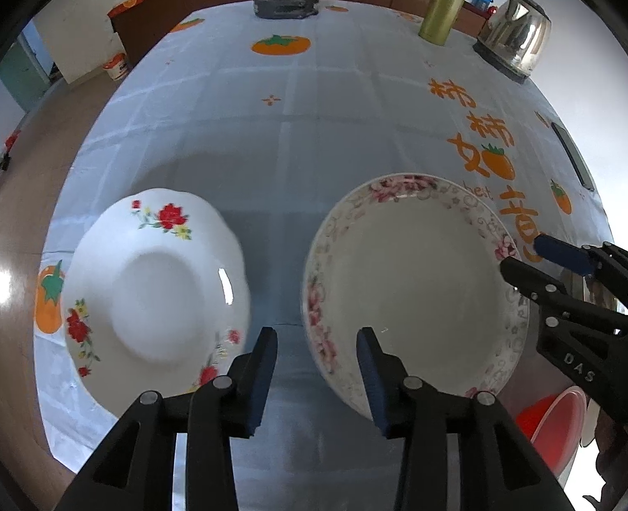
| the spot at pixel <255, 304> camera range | 171 mm |
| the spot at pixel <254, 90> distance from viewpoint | 240 mm |
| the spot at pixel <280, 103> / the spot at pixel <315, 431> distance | 300 mm |
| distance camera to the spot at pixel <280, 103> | 233 mm |
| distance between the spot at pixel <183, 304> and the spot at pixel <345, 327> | 118 mm |
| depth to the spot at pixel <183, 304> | 167 mm |
